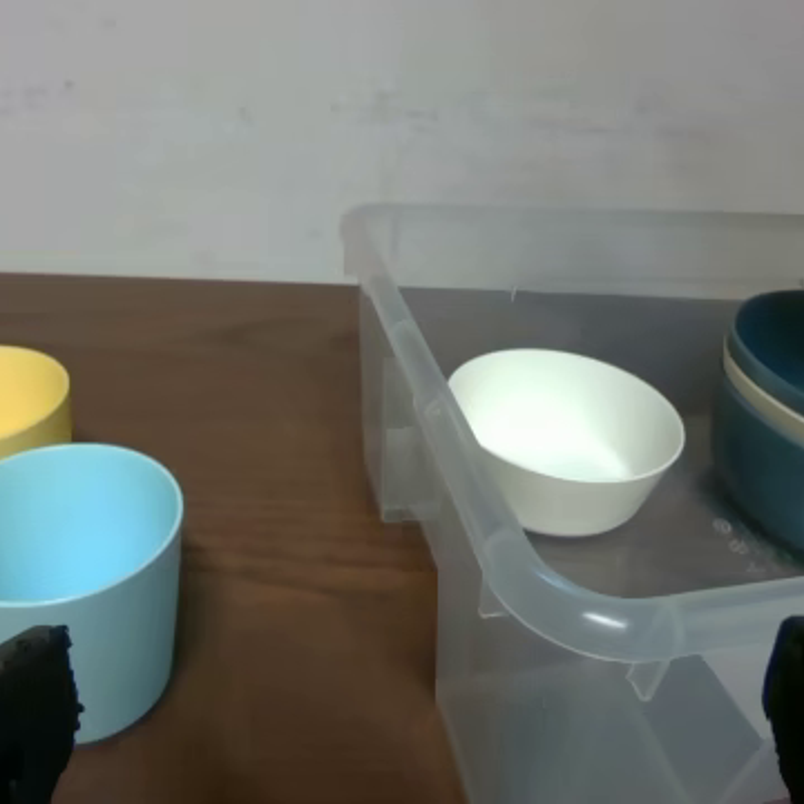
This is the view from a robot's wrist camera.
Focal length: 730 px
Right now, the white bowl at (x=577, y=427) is 33.1 centimeters from the gripper tips.
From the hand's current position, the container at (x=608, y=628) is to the right.
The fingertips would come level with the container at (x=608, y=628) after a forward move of 4.4 centimeters.
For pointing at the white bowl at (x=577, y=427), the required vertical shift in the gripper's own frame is down.
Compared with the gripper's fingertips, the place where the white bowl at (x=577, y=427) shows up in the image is higher.
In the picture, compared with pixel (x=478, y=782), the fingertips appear higher.
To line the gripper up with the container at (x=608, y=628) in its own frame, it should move 4.3 centimeters right and 3.6 centimeters down.
